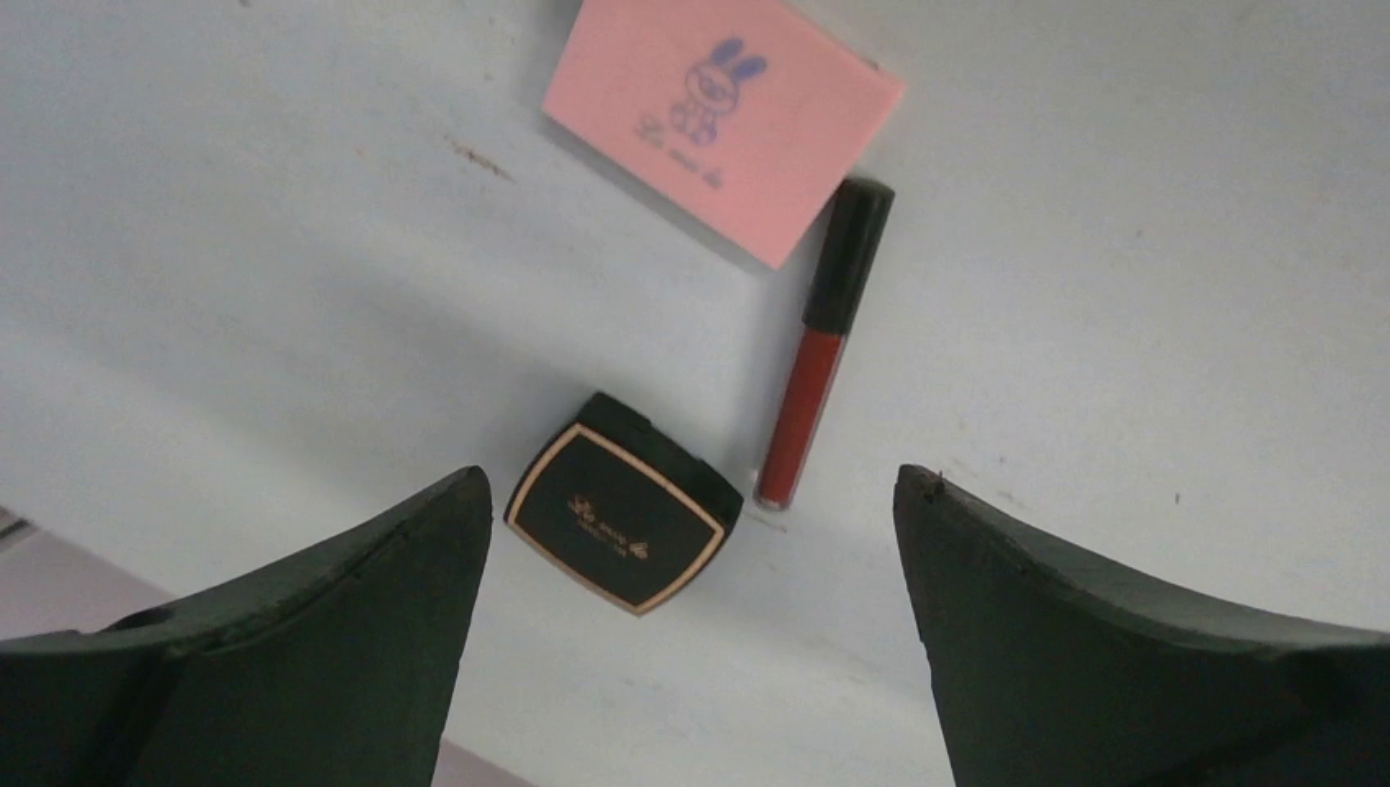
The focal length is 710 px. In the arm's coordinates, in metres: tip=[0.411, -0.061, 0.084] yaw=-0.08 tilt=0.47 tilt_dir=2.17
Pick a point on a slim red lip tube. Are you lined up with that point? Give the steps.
Slim red lip tube: at (861, 209)
Spot straight below the gripper: (764, 344)
Error right in the image ≈ 0.025 m
Error up in the image ≈ 0.044 m
Image right, in the arm's axes = (cos(yaw), sin(yaw)) = (cos(-0.08), sin(-0.08)) = (0.997, -0.080)
Image up, in the arm's axes = (-sin(yaw), cos(yaw)) = (0.080, 0.997)
Move = error right × image right + error up × image up = 0.025 × (0.997, -0.080) + 0.044 × (0.080, 0.997) = (0.028, 0.042) m
Goal = tip + move = (0.411, -0.061) + (0.028, 0.042) = (0.439, -0.019) m
Length of the move = √(0.028² + 0.042²) = 0.050 m
Lined up (within 0.02 m)? 0.050 ≥ 0.02, so no
